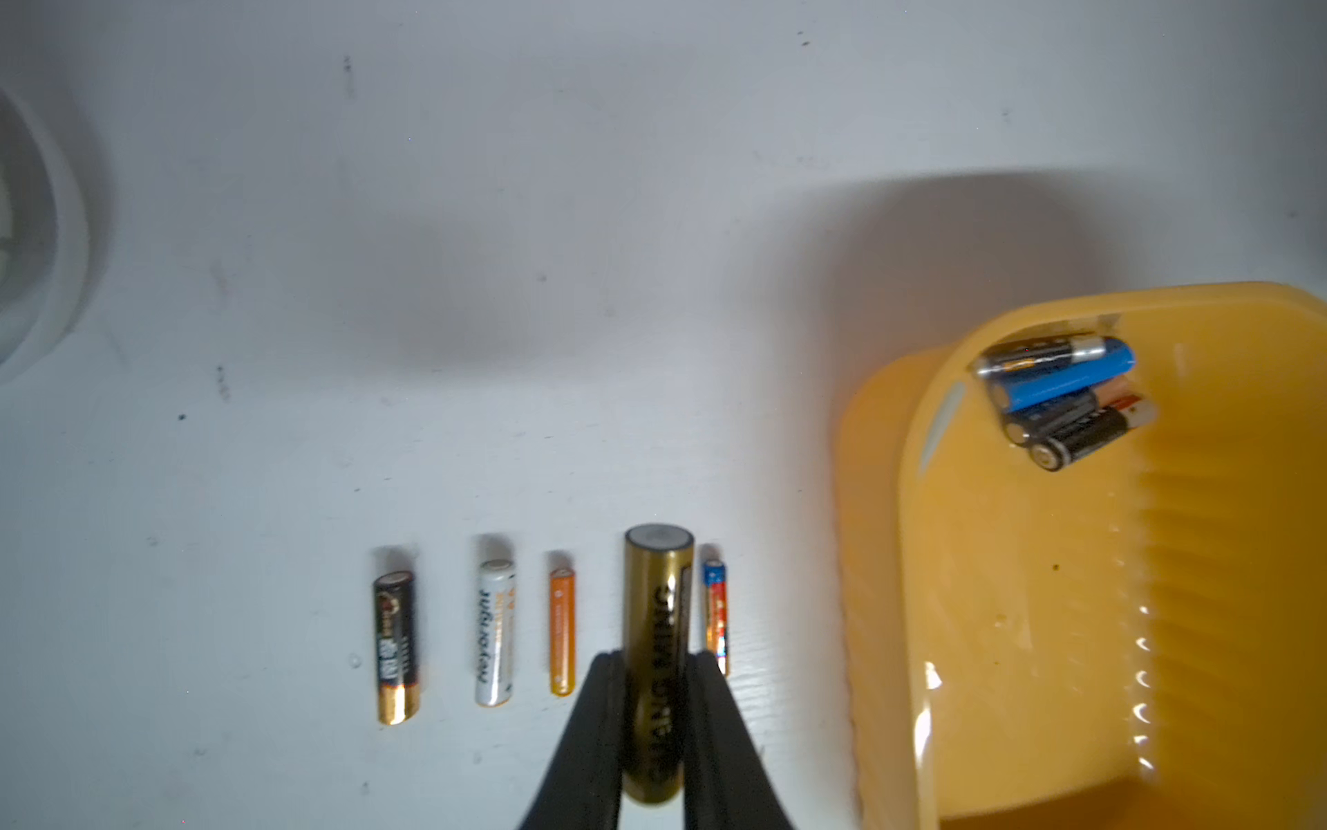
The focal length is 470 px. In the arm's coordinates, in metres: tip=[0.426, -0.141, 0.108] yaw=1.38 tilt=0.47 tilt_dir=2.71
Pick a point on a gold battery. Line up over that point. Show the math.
Gold battery: pixel (661, 546)
Spot straight below the gripper: (658, 670)
Error right in the image ≈ -0.001 m
Error up in the image ≈ 0.028 m
Image right, in the arm's axes = (cos(yaw), sin(yaw)) = (cos(1.38), sin(1.38)) = (0.190, 0.982)
Image up, in the arm's axes = (-sin(yaw), cos(yaw)) = (-0.982, 0.190)
Move = error right * image right + error up * image up = -0.001 * (0.190, 0.982) + 0.028 * (-0.982, 0.190) = (-0.028, 0.004) m
Target = tip + move = (0.426, -0.141) + (-0.028, 0.004) = (0.398, -0.137) m
Distance to move = sqrt((-0.028)^2 + 0.004^2) = 0.028 m
Lined up already (within 0.02 m)? 0.028 >= 0.02, so no
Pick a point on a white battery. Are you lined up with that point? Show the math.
White battery: pixel (495, 572)
Spot straight below the gripper: (658, 670)
Error right in the image ≈ -0.050 m
Error up in the image ≈ -0.008 m (measured in the arm's xy plane; from this camera angle, the point appears above the landing spot)
Image right, in the arm's axes = (cos(yaw), sin(yaw)) = (cos(1.38), sin(1.38)) = (0.190, 0.982)
Image up, in the arm's axes = (-sin(yaw), cos(yaw)) = (-0.982, 0.190)
Move = error right * image right + error up * image up = -0.050 * (0.190, 0.982) + (-0.008) * (-0.982, 0.190) = (-0.002, -0.051) m
Target = tip + move = (0.426, -0.141) + (-0.002, -0.051) = (0.424, -0.192) m
Distance to move = sqrt((-0.002)^2 + (-0.051)^2) = 0.051 m
Lined up (within 0.02 m)? 0.051 >= 0.02, so no
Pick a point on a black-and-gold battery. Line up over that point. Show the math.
Black-and-gold battery: pixel (394, 589)
Spot straight below the gripper: (658, 670)
Error right in the image ≈ -0.086 m
Error up in the image ≈ -0.013 m (measured in the arm's xy plane; from this camera angle, the point appears above the landing spot)
Image right, in the arm's axes = (cos(yaw), sin(yaw)) = (cos(1.38), sin(1.38)) = (0.190, 0.982)
Image up, in the arm's axes = (-sin(yaw), cos(yaw)) = (-0.982, 0.190)
Move = error right * image right + error up * image up = -0.086 * (0.190, 0.982) + (-0.013) * (-0.982, 0.190) = (-0.004, -0.087) m
Target = tip + move = (0.426, -0.141) + (-0.004, -0.087) = (0.422, -0.228) m
Distance to move = sqrt((-0.004)^2 + (-0.087)^2) = 0.087 m
Lined up already (within 0.02 m)? 0.087 >= 0.02, so no
